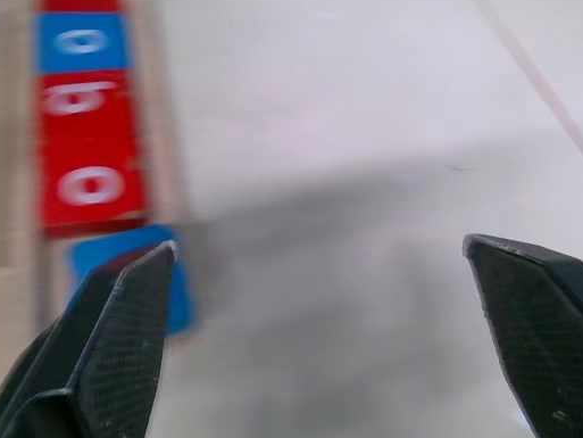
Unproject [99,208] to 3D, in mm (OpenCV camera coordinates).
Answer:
(-60, -3, 137)

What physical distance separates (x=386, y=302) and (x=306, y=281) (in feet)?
0.088

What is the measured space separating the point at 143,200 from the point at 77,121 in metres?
0.038

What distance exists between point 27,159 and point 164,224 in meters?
0.050

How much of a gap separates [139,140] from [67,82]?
3.4cm

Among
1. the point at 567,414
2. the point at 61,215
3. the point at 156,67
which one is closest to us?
the point at 567,414

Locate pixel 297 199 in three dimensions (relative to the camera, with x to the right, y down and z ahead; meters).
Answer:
(0.002, -0.007, 0.164)

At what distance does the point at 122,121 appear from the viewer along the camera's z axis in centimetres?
15.3

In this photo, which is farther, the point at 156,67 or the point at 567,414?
the point at 156,67

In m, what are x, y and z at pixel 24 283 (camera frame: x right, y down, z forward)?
(-0.078, 0.019, 0.126)

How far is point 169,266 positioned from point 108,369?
1.52 inches

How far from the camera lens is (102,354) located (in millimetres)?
62

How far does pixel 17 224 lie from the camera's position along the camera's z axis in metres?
0.133

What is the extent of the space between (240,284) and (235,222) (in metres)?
0.023

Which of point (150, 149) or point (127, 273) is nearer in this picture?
point (127, 273)

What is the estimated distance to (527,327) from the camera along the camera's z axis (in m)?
0.080

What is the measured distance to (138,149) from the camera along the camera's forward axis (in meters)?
0.152

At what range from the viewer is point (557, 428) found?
0.072 m

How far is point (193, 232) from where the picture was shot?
0.146 metres

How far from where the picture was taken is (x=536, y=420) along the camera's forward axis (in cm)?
7.7

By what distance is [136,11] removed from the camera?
19.0cm

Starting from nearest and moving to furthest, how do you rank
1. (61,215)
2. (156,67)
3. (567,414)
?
(567,414) < (61,215) < (156,67)

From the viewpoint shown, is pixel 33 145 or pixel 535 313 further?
pixel 33 145
